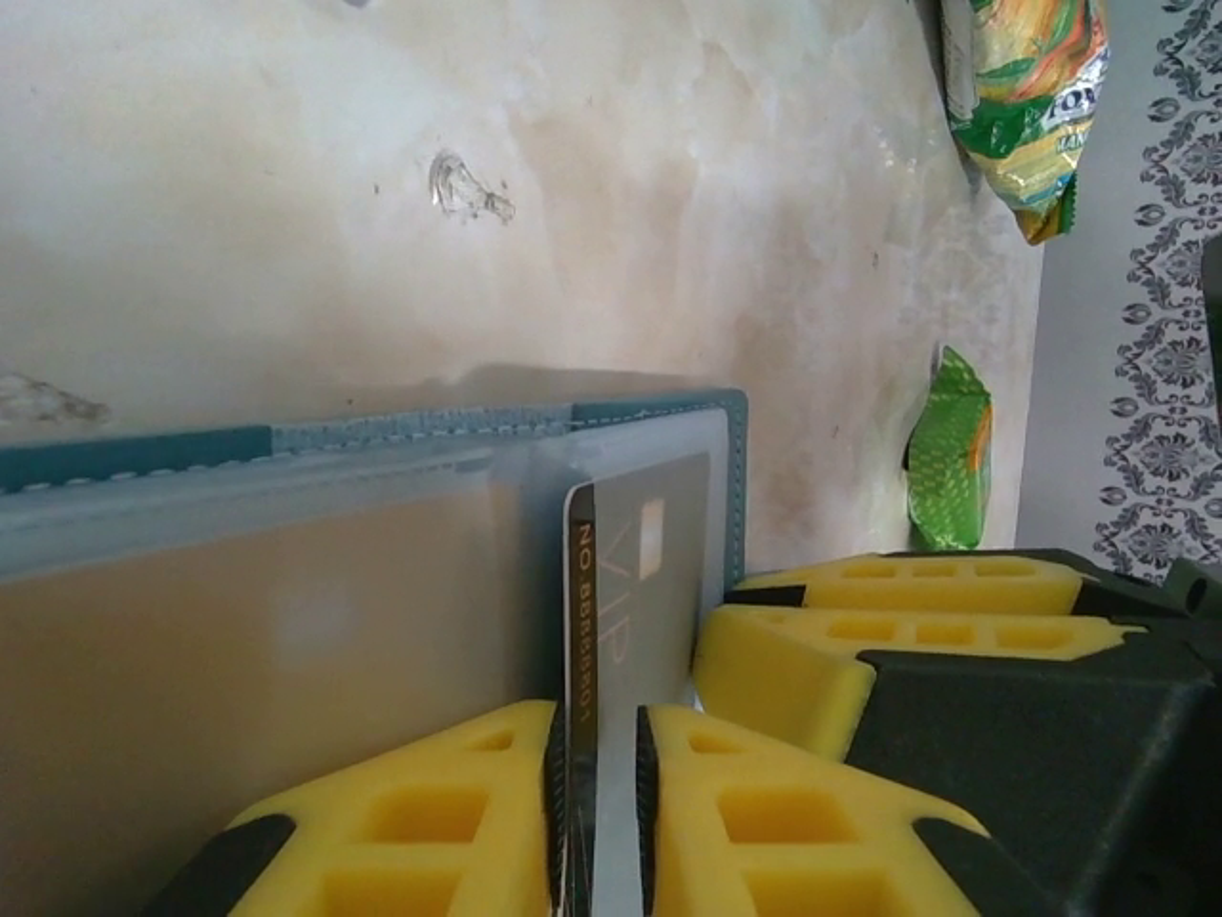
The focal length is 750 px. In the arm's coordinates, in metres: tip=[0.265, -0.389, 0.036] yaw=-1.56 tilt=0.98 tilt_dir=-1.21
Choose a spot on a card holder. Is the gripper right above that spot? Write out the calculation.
Card holder: at (382, 425)
Going straight down, the gripper lands at: (568, 725)
Offset right in the image ≈ -0.016 m
Offset up in the image ≈ 0.039 m
Image right, in the arm's axes = (cos(yaw), sin(yaw)) = (cos(-1.56), sin(-1.56)) = (0.011, -1.000)
Image up, in the arm's axes = (-sin(yaw), cos(yaw)) = (1.000, 0.011)
Move = offset right * image right + offset up * image up = -0.016 * (0.011, -1.000) + 0.039 * (1.000, 0.011) = (0.039, 0.016) m
New position = tip + move = (0.265, -0.389) + (0.039, 0.016) = (0.304, -0.373) m
Distance to move = sqrt(0.039^2 + 0.016^2) = 0.042 m
Lined up (within 0.02 m)? 0.042 >= 0.02, so no
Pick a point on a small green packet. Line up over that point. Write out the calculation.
Small green packet: at (948, 449)
Going straight down, the gripper lands at: (568, 725)
Offset right in the image ≈ 0.194 m
Offset up in the image ≈ 0.014 m
Image right, in the arm's axes = (cos(yaw), sin(yaw)) = (cos(-1.56), sin(-1.56)) = (0.011, -1.000)
Image up, in the arm's axes = (-sin(yaw), cos(yaw)) = (1.000, 0.011)
Move = offset right * image right + offset up * image up = 0.194 * (0.011, -1.000) + 0.014 * (1.000, 0.011) = (0.016, -0.194) m
New position = tip + move = (0.265, -0.389) + (0.016, -0.194) = (0.281, -0.583) m
Distance to move = sqrt(0.016^2 + (-0.194)^2) = 0.195 m
Lined up to begin with (within 0.02 m)? 0.195 >= 0.02, so no
